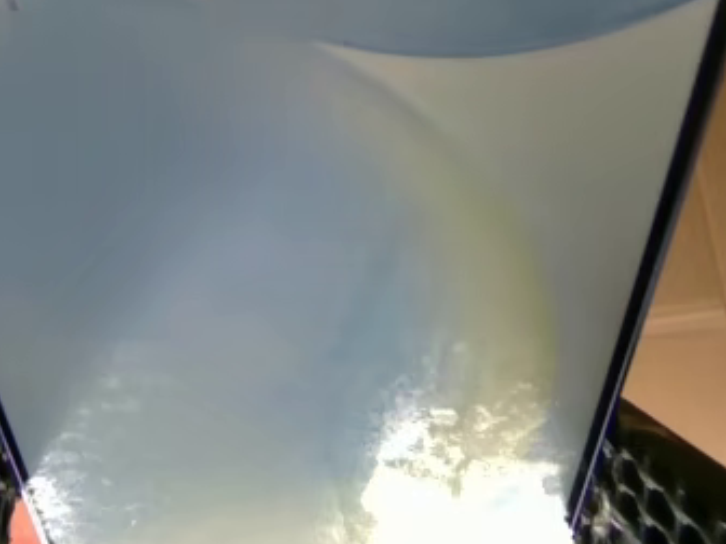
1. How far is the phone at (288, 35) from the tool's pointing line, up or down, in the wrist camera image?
up by 5.7 cm
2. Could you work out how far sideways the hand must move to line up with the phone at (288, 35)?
left by 0.1 cm
